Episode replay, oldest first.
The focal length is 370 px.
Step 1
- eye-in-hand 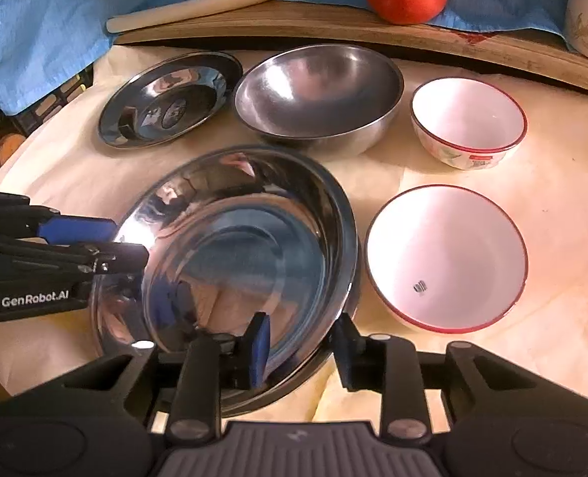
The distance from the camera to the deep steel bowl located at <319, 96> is 27.7 cm.
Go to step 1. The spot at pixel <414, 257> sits 20.7 cm from the camera.
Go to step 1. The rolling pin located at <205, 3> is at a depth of 32.2 cm.
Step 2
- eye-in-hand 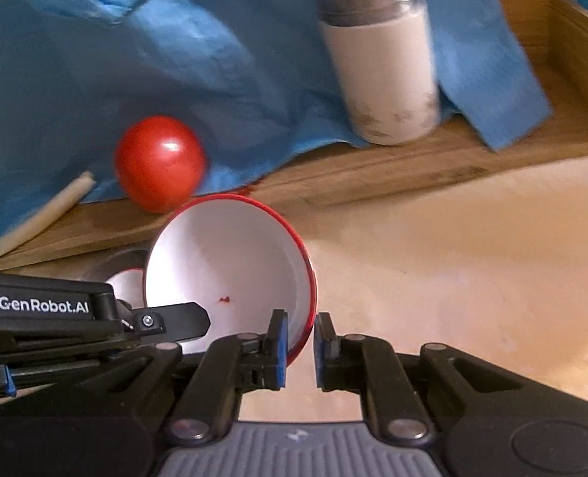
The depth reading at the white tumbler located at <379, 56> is 18.8 cm.
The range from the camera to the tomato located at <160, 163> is 23.7 cm.
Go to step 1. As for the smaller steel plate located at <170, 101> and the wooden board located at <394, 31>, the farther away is the smaller steel plate.
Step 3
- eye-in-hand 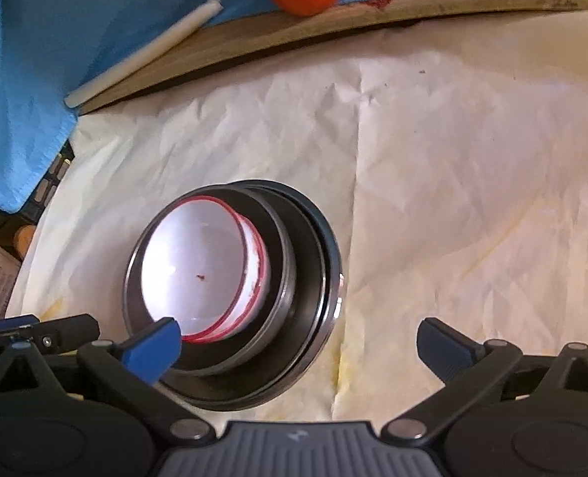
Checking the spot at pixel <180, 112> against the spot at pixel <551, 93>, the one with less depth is the spot at pixel <551, 93>.
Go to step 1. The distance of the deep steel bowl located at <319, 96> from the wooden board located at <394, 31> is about 8.4 cm.
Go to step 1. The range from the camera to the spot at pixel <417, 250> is 20.8 cm.
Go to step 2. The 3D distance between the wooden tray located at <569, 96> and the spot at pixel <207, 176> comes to 29.0 cm.
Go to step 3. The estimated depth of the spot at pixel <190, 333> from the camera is 19.9 cm.
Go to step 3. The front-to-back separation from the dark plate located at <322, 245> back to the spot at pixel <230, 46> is 9.0 cm.
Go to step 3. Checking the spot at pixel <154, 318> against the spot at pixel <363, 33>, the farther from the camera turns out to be the spot at pixel <363, 33>.
